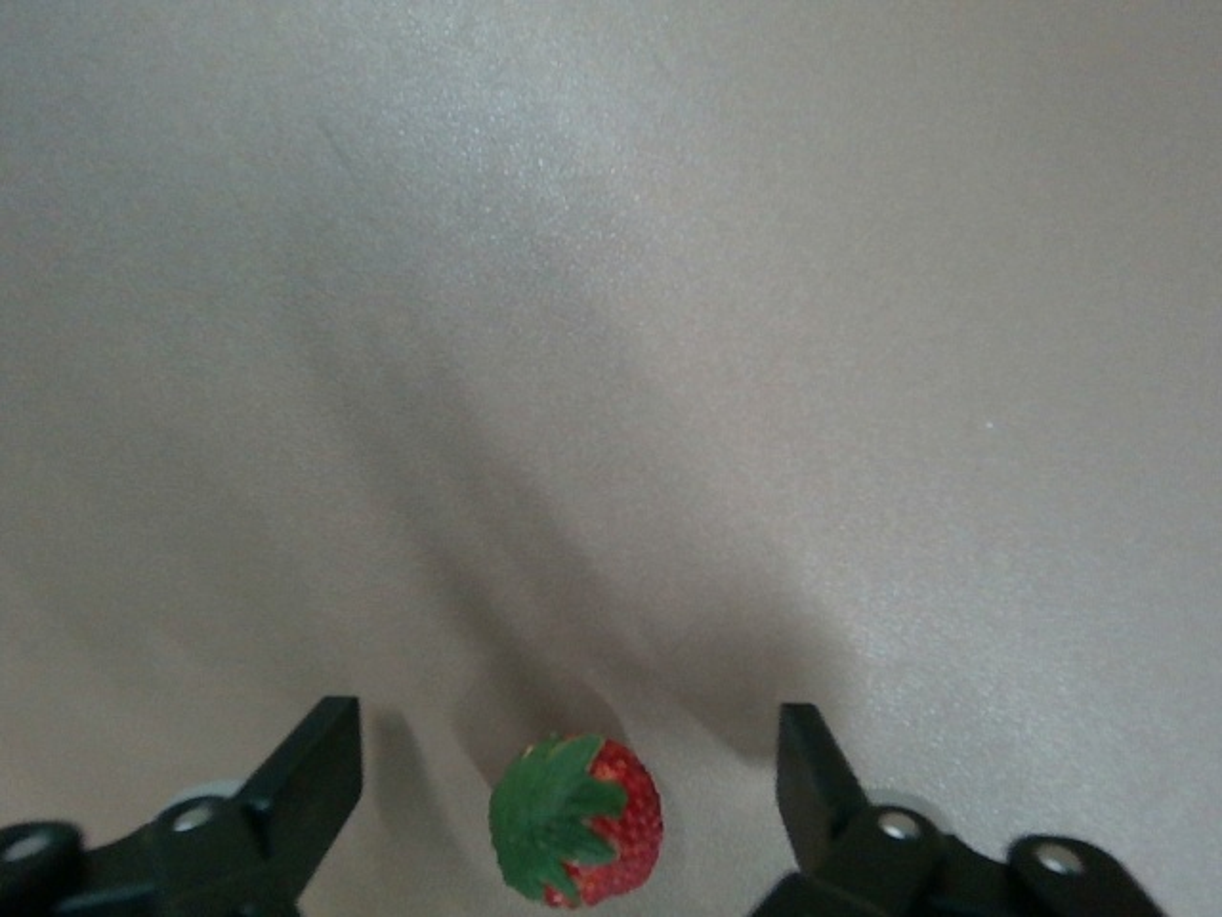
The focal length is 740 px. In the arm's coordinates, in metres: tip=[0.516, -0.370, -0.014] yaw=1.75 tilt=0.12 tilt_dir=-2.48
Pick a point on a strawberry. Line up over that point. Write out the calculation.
Strawberry: pixel (579, 822)
Spot straight below the gripper: (570, 746)
Gap right in the picture ≈ 0.006 m
Gap up in the picture ≈ -0.003 m
Picture right, in the arm's axes = (cos(yaw), sin(yaw)) = (cos(1.75), sin(1.75)) = (-0.178, 0.984)
Picture up, in the arm's axes = (-sin(yaw), cos(yaw)) = (-0.984, -0.178)
Move = gap right × picture right + gap up × picture up = 0.006 × (-0.178, 0.984) + (-0.003) × (-0.984, -0.178) = (0.002, 0.006) m
Goal = tip + move = (0.516, -0.370) + (0.002, 0.006) = (0.518, -0.364) m
Distance to move = √(0.002² + 0.006²) = 0.006 m
Lined up to begin with (within 0.02 m)? 0.006 < 0.02, so yes
